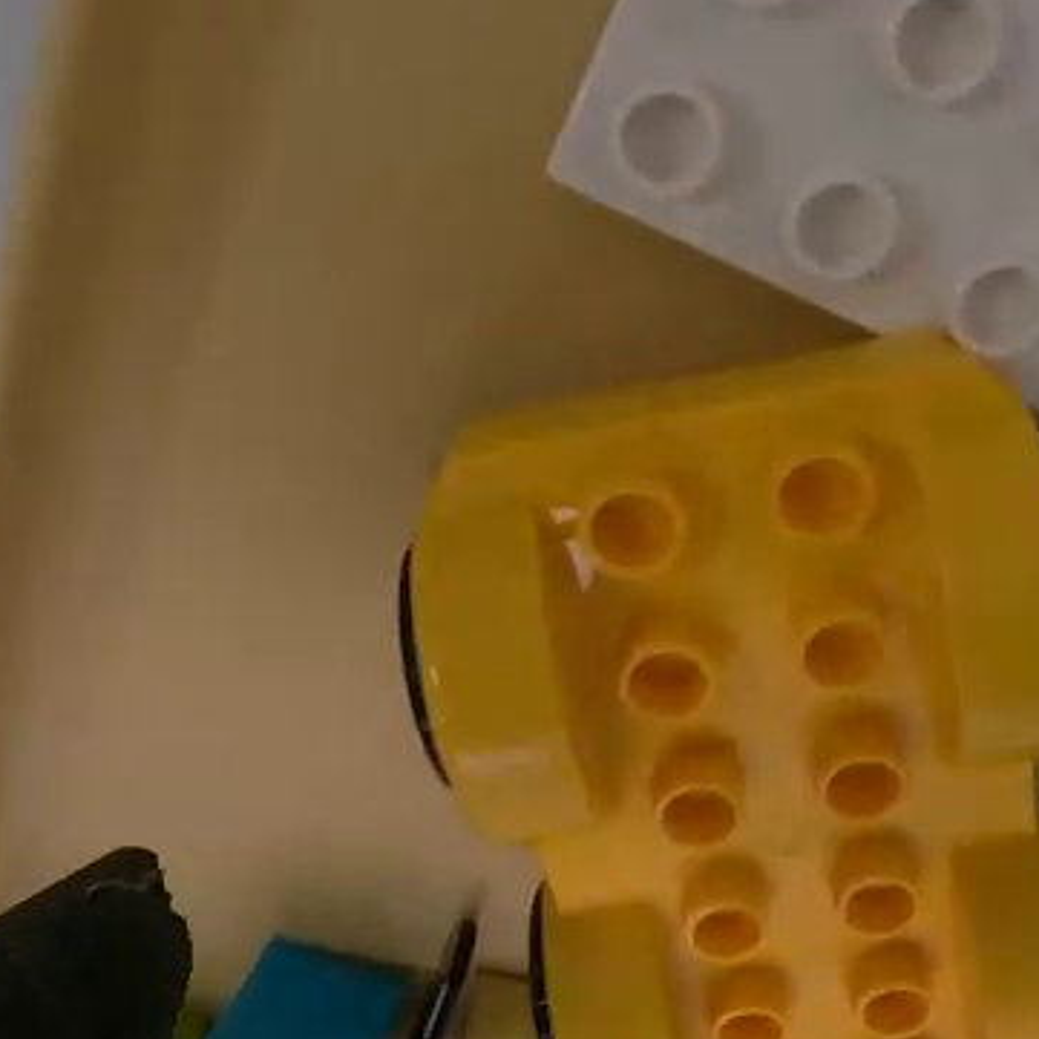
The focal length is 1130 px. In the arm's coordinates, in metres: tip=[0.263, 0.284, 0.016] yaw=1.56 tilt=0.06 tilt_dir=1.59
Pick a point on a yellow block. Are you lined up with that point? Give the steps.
Yellow block: pixel (752, 623)
Going straight down, the gripper lands at: (673, 798)
Offset right in the picture ≈ 0.007 m
Offset up in the picture ≈ 0.018 m
Picture right, in the arm's axes = (cos(yaw), sin(yaw)) = (cos(1.56), sin(1.56)) = (0.011, 1.000)
Picture up, in the arm's axes = (-sin(yaw), cos(yaw)) = (-1.000, 0.011)
Move = offset right × picture right + offset up × picture up = 0.007 × (0.011, 1.000) + 0.018 × (-1.000, 0.011) = (-0.018, 0.007) m
New position = tip + move = (0.263, 0.284) + (-0.018, 0.007) = (0.245, 0.291) m
Distance to move = √((-0.018)² + 0.007²) = 0.019 m
Lined up (within 0.02 m)? 0.019 < 0.02, so yes
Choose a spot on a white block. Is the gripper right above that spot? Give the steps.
White block: pixel (836, 96)
Going straight down, the gripper lands at: (673, 798)
Offset right in the picture ≈ 0.015 m
Offset up in the picture ≈ 0.062 m
Picture right, in the arm's axes = (cos(yaw), sin(yaw)) = (cos(1.56), sin(1.56)) = (0.011, 1.000)
Picture up, in the arm's axes = (-sin(yaw), cos(yaw)) = (-1.000, 0.011)
Move = offset right × picture right + offset up × picture up = 0.015 × (0.011, 1.000) + 0.062 × (-1.000, 0.011) = (-0.062, 0.016) m
New position = tip + move = (0.263, 0.284) + (-0.062, 0.016) = (0.201, 0.300) m
Distance to move = √((-0.062)² + 0.016²) = 0.064 m
Lined up (within 0.02 m)? 0.064 ≥ 0.02, so no
